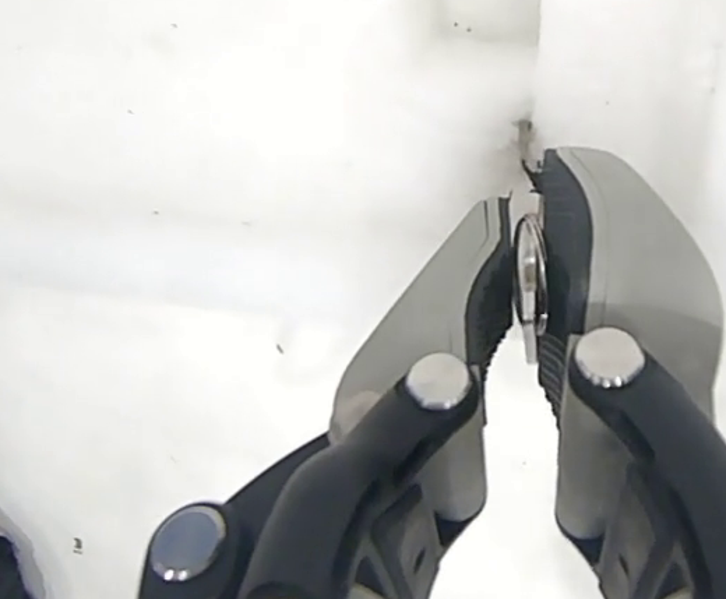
Question: Depth to pixel (402, 541), please.
Answer: 8.5 centimeters

Question: Pixel (648, 11) is how far from pixel (176, 338)?
Answer: 17.7 centimeters

Question: Is pixel (648, 11) farther from the camera than pixel (176, 338)?
Answer: no

Question: depth of pixel (693, 171)
Answer: 14.6 centimeters

Question: So how far away from us is pixel (129, 391) in this picture?
Answer: 26.3 centimeters

